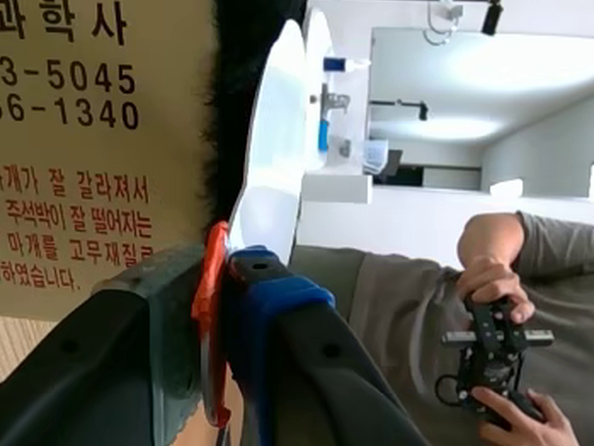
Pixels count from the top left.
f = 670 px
- sensor-to-person seen at (579, 343) distance (centimeters): 93.3
- the spot at pixel (230, 291) depth (from camera) (centimeters): 10.7
- straight-line distance the person seen at (579, 343) to the spot at pixel (230, 291) (centimeters): 93.4
